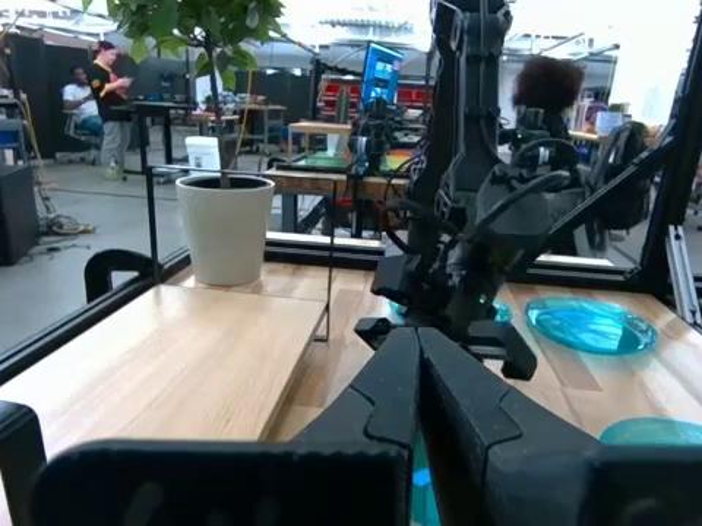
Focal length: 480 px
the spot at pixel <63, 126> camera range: 526.0cm
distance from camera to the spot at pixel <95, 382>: 37.3cm
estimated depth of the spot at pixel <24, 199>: 338.8cm
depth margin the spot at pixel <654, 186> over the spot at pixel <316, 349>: 18.1cm
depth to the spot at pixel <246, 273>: 68.1cm
